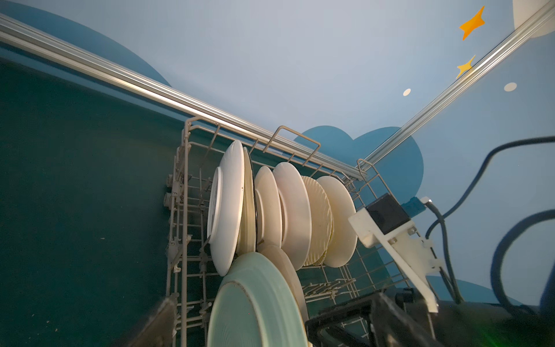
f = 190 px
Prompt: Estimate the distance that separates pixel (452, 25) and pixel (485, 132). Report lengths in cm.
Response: Estimated: 32.8 cm.

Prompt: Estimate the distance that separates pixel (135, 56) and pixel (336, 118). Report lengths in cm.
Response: Estimated: 58.8 cm.

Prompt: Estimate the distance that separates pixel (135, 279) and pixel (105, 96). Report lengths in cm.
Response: Estimated: 38.5 cm.

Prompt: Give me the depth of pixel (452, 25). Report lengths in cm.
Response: 52.4 cm.

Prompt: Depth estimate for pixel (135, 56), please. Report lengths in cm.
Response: Pixel (135, 56) sits about 41.4 cm away.

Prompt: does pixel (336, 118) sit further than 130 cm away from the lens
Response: No.

